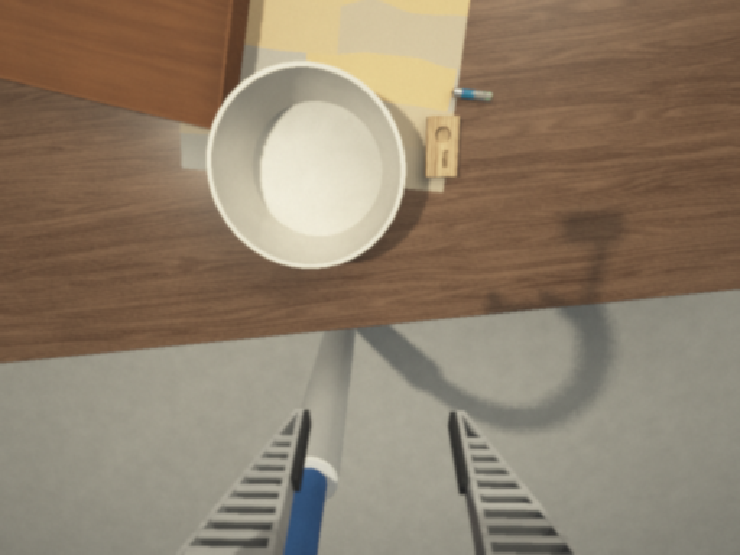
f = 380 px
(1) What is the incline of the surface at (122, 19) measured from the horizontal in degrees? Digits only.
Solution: 0
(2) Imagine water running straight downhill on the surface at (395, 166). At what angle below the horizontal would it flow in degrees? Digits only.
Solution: 78
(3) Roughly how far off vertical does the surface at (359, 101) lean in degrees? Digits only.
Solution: 13
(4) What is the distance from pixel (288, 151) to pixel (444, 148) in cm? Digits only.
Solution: 18.7
